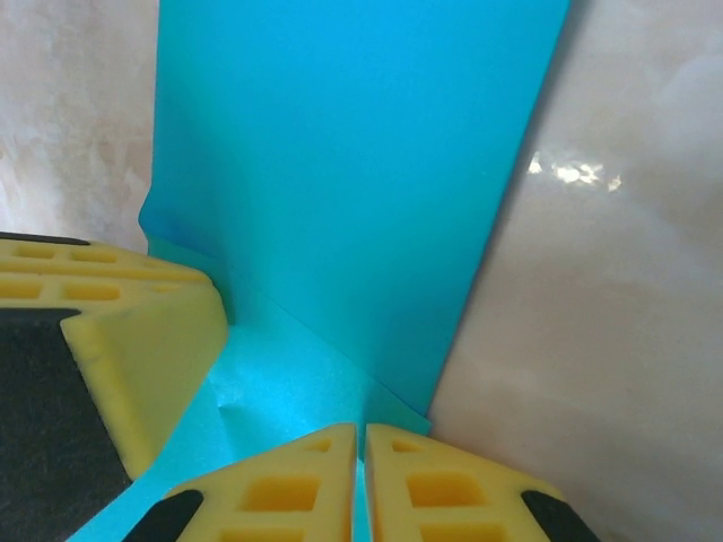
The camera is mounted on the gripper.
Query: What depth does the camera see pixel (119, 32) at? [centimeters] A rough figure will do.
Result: 12 cm.
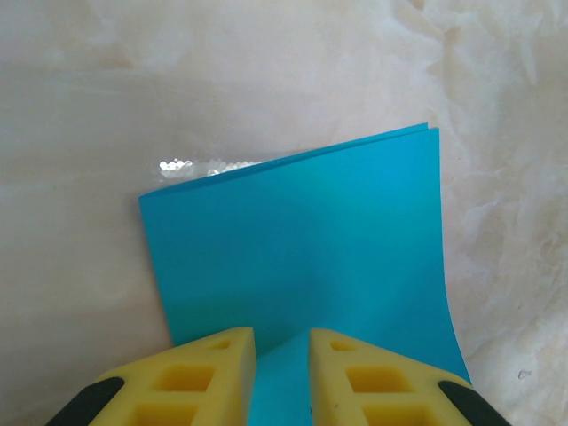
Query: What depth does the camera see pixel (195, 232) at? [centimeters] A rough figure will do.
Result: 8 cm.
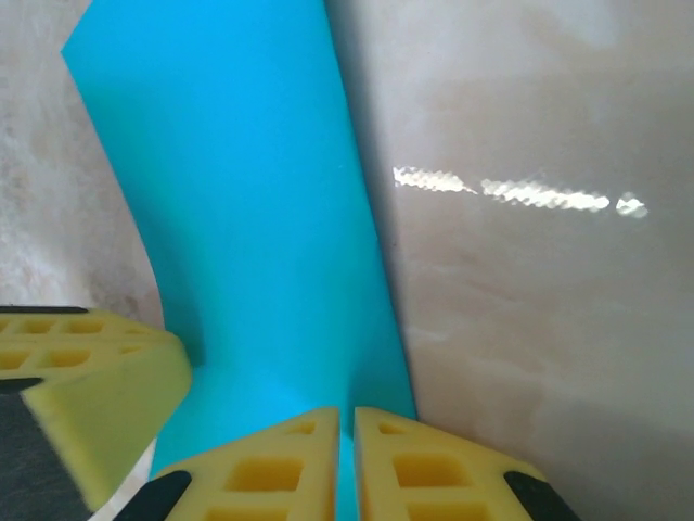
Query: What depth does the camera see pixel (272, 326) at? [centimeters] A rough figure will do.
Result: 10 cm.
